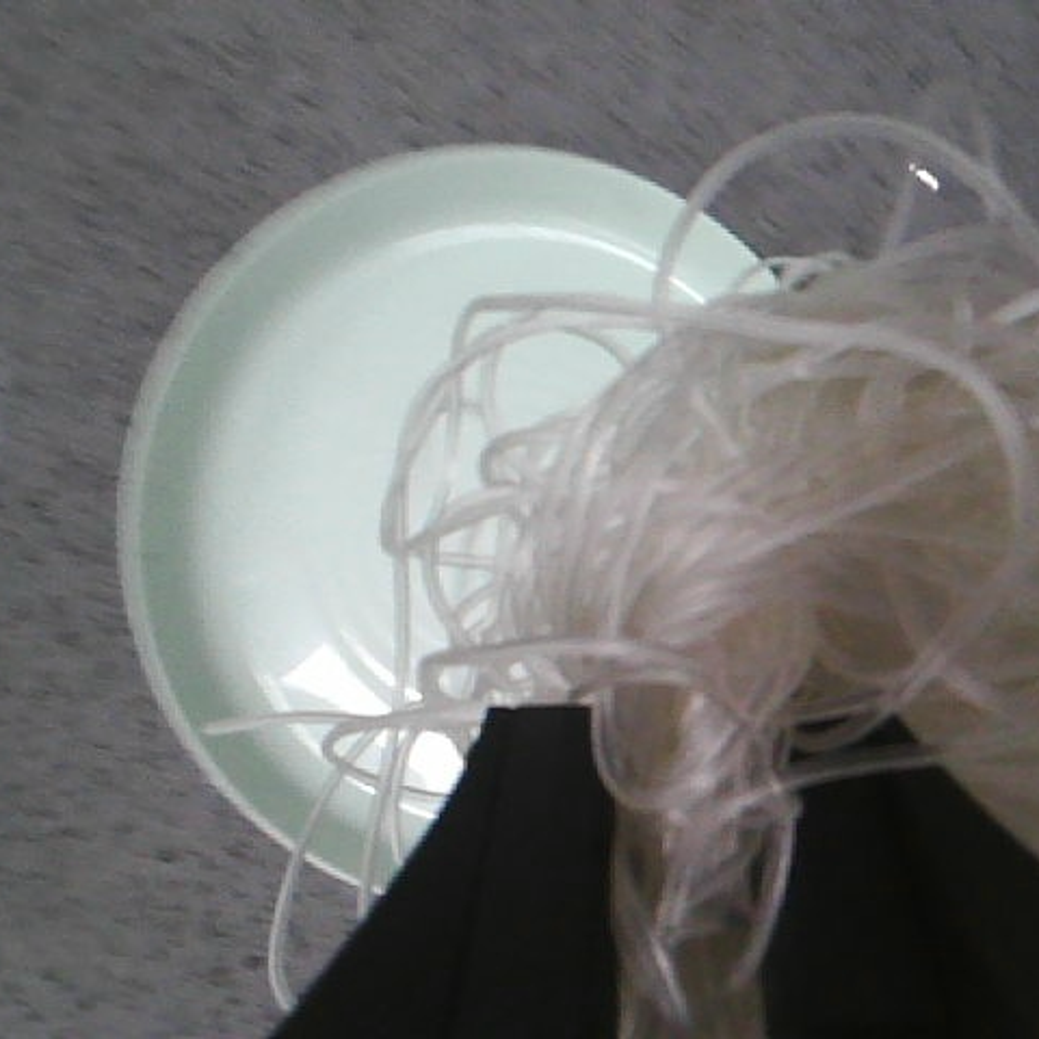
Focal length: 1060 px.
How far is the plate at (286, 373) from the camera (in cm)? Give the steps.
Real size ≈ 17.1 cm
Edge pixels: (160, 700), (513, 147)
Size in pixels = √((513 - 160)² + (700 - 147)²) = 656 px
Distance from the camera = focal length · real size / size in pixels = 1060 · 17.1 / 656 = 27.6 cm
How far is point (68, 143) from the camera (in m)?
0.33
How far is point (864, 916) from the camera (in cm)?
8.4
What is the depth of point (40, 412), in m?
0.31
